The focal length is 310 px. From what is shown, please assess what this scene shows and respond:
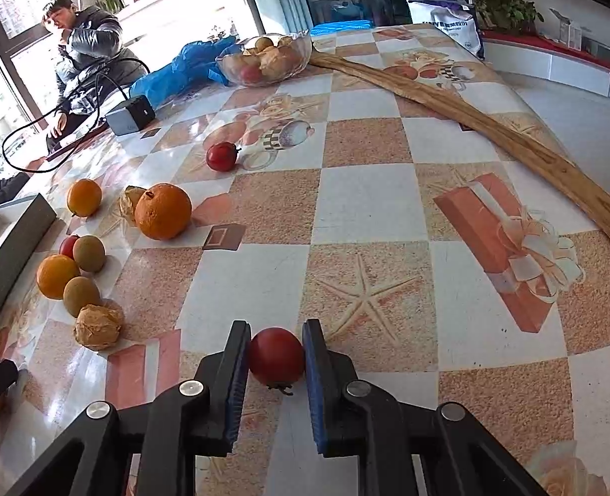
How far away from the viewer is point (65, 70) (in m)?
0.93

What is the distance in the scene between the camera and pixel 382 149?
0.20m

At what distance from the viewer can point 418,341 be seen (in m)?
0.12

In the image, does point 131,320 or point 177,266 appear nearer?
point 131,320

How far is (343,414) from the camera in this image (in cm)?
7.1

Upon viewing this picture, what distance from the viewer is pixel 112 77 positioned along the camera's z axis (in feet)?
3.40

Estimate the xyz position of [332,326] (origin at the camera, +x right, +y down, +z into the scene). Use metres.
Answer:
(0.012, 0.034, 0.131)

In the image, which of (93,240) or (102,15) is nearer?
(93,240)

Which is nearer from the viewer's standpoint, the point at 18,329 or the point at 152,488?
the point at 152,488

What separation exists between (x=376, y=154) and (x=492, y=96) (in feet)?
0.49

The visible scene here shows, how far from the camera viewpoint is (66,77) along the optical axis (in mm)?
954

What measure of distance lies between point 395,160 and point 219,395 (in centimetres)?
17.7

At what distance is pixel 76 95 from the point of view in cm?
103.6

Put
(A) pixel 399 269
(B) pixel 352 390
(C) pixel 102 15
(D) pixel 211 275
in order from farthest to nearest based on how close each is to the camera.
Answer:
(C) pixel 102 15 → (D) pixel 211 275 → (A) pixel 399 269 → (B) pixel 352 390

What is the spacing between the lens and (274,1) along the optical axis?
43.59 inches

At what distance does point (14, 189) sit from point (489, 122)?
129.4 cm

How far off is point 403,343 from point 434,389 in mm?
24

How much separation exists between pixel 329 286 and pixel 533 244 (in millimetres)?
112

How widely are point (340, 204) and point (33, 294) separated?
263mm

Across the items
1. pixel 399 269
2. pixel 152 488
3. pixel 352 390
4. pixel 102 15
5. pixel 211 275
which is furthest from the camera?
pixel 102 15

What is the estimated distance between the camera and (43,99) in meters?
1.39

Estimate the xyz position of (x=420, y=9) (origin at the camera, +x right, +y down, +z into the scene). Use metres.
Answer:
(0.594, -1.156, 1.098)

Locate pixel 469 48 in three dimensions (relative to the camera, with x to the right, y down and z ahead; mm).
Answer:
(834, -971, 1131)
